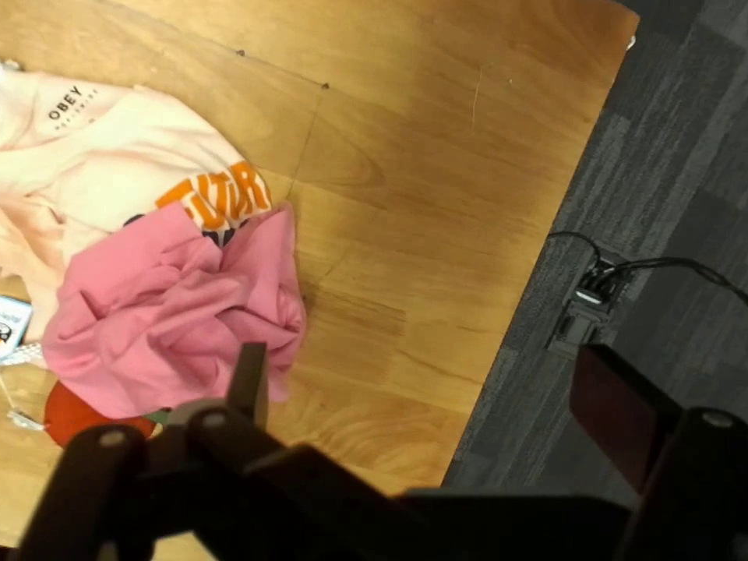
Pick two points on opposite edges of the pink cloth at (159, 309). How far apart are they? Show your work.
Actual size ≈ 17.3 cm
Edge pixels: (48, 322), (299, 294)
Size in the image = √((299 - 48)² + (322 - 294)²) = 253 px
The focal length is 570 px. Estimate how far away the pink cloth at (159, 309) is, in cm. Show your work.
Depth = focal length · actual size / size in the image = 570 · 17.3 / 253 = 39.0 cm
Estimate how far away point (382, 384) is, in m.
0.52
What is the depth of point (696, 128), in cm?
142.2
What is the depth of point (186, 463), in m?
0.11
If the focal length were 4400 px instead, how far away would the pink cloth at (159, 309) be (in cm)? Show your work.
Depth = focal length · actual size / size in the image = 4400 · 17.3 / 253 = 300.9 cm
